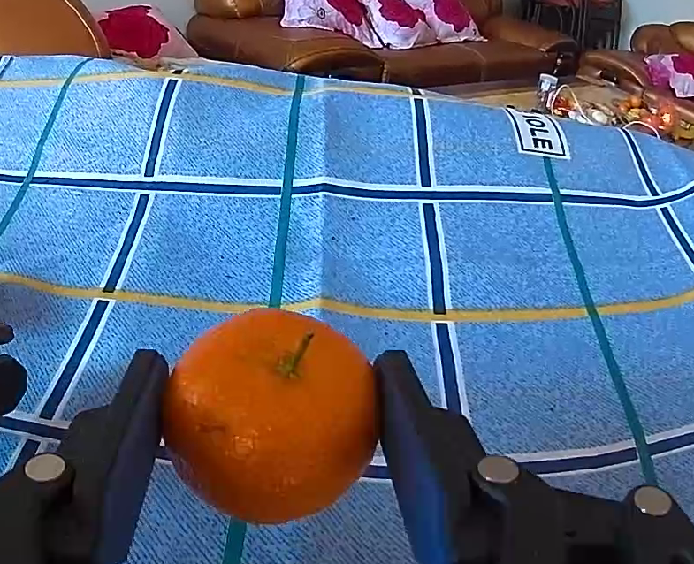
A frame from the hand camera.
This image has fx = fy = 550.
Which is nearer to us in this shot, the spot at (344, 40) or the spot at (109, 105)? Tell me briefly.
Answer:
Pretty sure it's the spot at (109, 105).
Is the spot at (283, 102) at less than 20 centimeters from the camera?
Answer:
No.
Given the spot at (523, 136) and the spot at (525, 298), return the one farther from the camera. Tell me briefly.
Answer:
It's the spot at (523, 136).
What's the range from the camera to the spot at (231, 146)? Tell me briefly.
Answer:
The spot at (231, 146) sits about 29.2 centimeters away.
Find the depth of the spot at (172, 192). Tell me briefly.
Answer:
28.1 centimeters from the camera.
